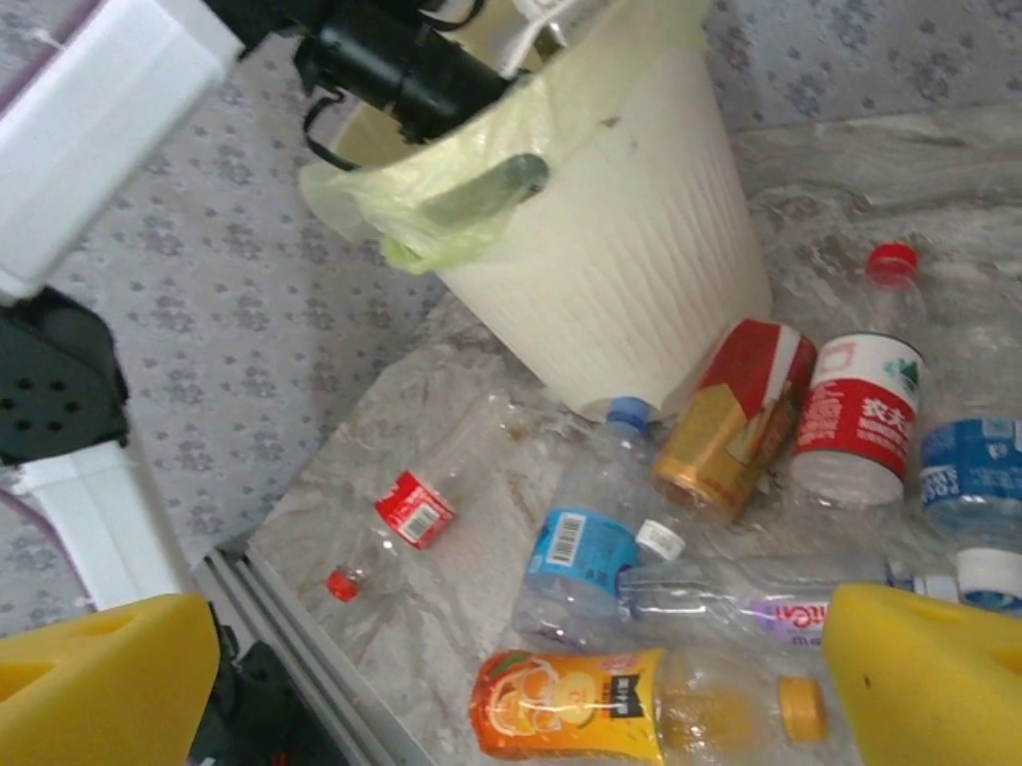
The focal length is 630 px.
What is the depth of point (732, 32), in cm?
63.2
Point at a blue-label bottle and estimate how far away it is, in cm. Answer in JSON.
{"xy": [574, 549], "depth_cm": 41.0}
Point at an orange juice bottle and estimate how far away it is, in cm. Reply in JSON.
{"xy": [591, 710], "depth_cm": 34.8}
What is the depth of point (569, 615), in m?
0.396
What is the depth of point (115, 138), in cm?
30.3
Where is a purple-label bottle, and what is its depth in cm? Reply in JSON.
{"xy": [751, 607], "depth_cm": 34.5}
